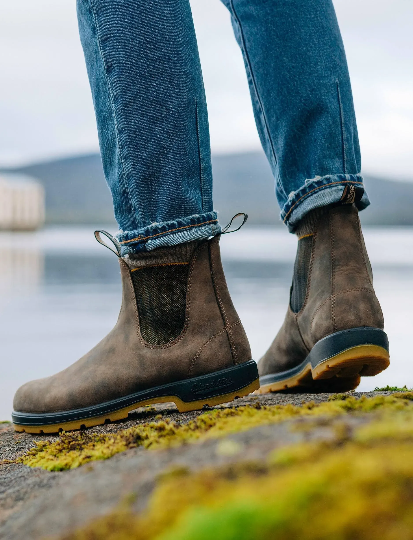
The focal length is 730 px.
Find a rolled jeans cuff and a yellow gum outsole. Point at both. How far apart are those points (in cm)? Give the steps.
Rolled jeans cuff: at (169, 233), depth ~ 79.7 cm
Yellow gum outsole: at (125, 411), depth ~ 84.6 cm
Gap in the image plane ~ 21.2 cm
Depth gap = 84.6 - 79.7 = 4.9 cm
Straight-line distance = sqrt(gap in the image plane**2 + depth gap**2) = sqrt(21.2**2 + 4.9**2) = 21.8 cm
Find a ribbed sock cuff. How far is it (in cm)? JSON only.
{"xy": [163, 255], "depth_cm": 82.2}
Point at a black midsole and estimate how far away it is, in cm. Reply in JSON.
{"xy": [165, 390], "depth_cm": 83.3}
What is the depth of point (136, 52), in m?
0.782
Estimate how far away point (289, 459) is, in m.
0.493
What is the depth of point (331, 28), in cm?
84.8
